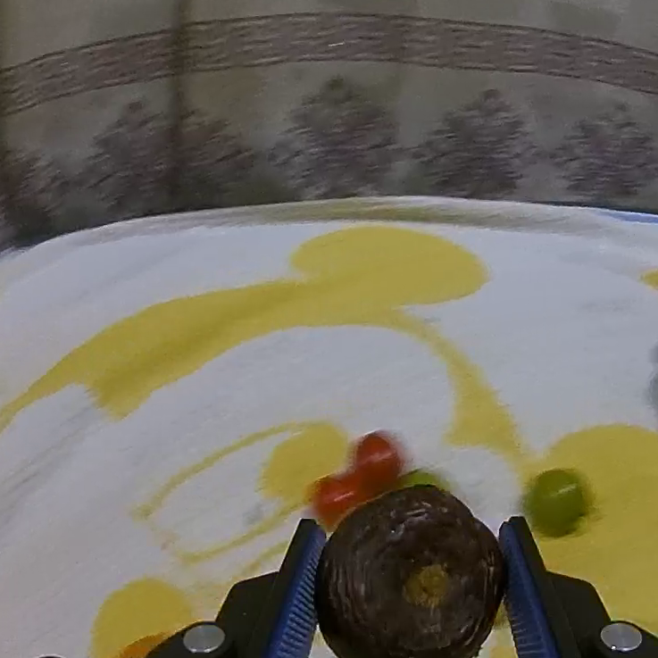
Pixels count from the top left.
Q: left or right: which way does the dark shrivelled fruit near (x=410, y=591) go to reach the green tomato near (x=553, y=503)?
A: right
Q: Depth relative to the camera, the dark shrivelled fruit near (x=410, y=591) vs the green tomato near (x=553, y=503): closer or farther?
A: closer
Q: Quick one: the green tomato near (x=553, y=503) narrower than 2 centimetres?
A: no
